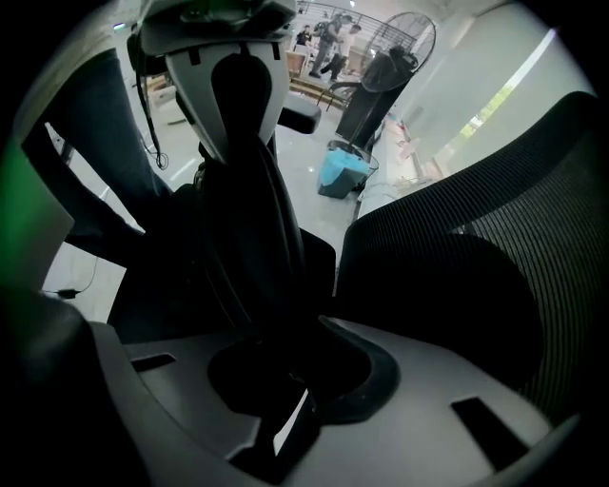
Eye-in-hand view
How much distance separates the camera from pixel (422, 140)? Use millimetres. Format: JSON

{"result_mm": 877}

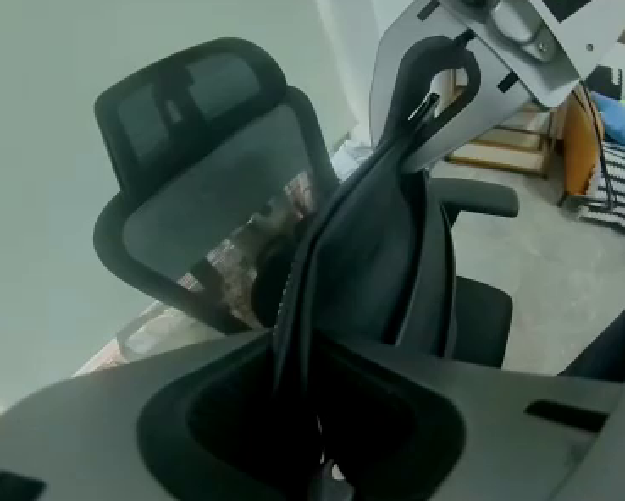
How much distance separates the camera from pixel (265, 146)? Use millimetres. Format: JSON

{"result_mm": 527}

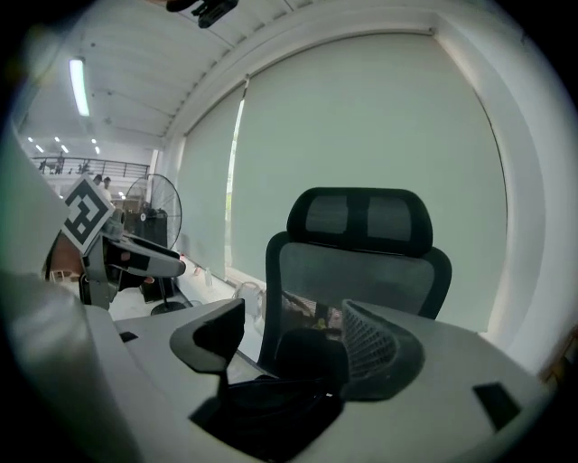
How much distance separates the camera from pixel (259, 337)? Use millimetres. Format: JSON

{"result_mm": 723}

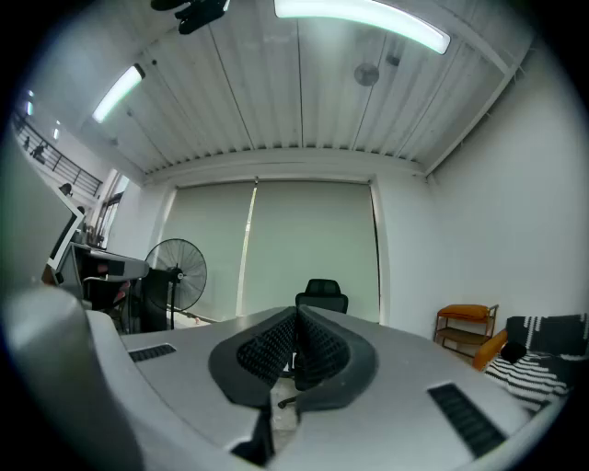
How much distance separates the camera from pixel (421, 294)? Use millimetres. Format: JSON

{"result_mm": 1351}

